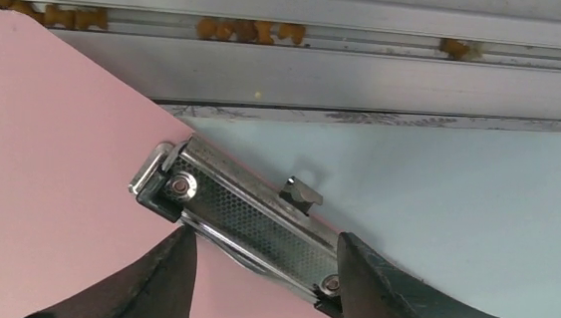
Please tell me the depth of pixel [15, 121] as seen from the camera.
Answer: approx. 0.130 m
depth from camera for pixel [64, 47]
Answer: approx. 0.126 m
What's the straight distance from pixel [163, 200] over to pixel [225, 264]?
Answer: approx. 0.036 m
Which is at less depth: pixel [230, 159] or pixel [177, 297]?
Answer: pixel [177, 297]
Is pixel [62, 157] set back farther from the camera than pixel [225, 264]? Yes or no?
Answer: no
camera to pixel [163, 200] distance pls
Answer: approx. 0.141 m
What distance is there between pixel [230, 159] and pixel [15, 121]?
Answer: approx. 0.068 m
